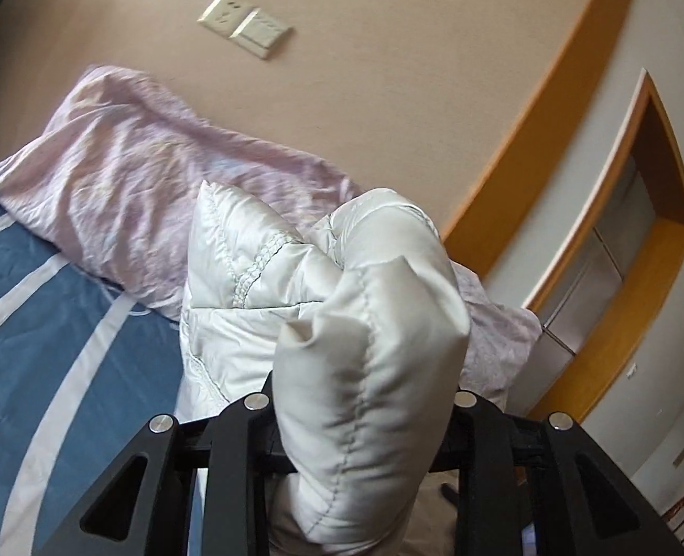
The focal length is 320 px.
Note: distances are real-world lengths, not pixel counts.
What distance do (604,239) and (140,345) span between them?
1.698 meters

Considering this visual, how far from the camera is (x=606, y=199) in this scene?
2.275 feet

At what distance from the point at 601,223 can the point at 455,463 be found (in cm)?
157.0

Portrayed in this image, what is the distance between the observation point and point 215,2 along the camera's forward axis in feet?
1.370

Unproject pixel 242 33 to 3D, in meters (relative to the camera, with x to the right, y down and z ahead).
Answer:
(-0.196, -0.450, 0.457)

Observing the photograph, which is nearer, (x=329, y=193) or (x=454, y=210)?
(x=329, y=193)

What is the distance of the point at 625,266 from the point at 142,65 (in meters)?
2.091

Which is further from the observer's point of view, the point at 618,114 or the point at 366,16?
the point at 618,114

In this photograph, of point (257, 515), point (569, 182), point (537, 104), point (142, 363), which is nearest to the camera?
point (257, 515)

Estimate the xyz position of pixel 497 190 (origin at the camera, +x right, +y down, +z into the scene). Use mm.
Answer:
(345, -192, 640)

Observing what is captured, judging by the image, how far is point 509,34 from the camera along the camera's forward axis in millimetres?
512

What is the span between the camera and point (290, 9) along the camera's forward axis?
0.453 m

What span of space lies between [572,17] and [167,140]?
40.83 inches

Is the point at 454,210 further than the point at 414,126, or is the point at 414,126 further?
the point at 454,210

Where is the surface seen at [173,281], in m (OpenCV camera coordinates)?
(-0.237, 0.009, 0.412)

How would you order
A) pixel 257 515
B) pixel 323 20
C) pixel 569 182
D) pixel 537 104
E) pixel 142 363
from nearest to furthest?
pixel 257 515, pixel 142 363, pixel 323 20, pixel 537 104, pixel 569 182

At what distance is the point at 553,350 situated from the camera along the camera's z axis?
131.2cm

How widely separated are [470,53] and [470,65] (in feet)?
0.099

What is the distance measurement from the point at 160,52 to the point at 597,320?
205.0 cm

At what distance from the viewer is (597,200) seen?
0.688 metres

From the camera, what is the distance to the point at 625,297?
1.225m

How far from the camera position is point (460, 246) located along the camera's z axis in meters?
0.674

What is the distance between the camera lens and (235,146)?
463 mm
